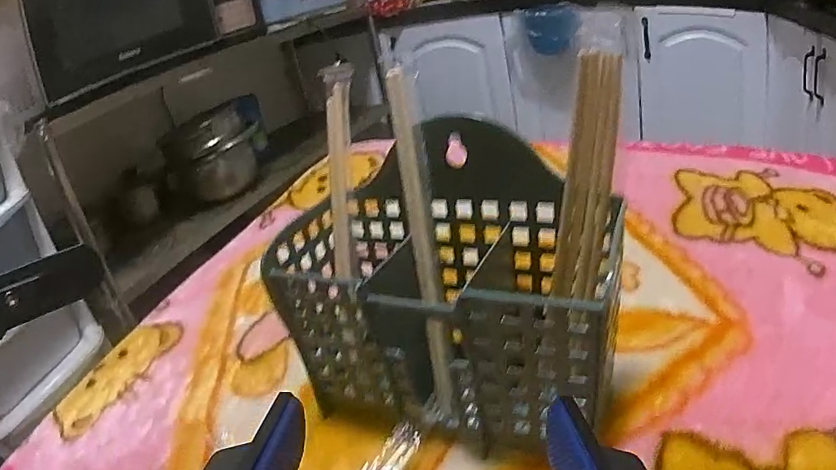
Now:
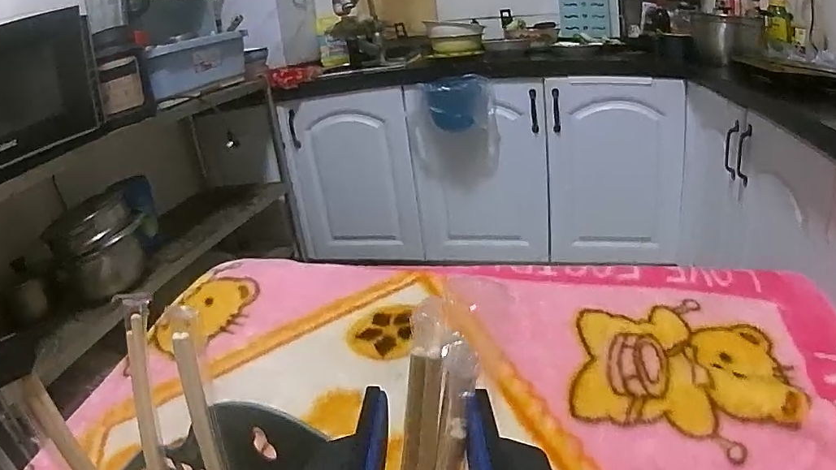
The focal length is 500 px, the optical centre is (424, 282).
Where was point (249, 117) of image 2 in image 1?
[351, 44]
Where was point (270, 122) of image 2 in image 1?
[372, 47]
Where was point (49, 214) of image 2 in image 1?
[158, 130]
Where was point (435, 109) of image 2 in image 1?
[533, 33]
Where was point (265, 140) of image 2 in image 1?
[367, 65]
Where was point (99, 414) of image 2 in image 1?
[237, 256]
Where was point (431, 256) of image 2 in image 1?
hidden
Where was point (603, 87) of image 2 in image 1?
[689, 17]
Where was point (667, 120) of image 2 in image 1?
[749, 50]
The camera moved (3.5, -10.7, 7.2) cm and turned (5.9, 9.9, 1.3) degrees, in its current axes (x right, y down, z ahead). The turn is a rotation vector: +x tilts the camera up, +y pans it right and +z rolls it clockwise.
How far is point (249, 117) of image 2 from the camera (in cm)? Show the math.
Same point in image 1: (351, 44)
Lens distortion: too large to triangulate
Depth ≈ 151.6 cm
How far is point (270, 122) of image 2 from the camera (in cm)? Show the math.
Same point in image 1: (372, 47)
Lens distortion: too large to triangulate
Depth ≈ 151.0 cm
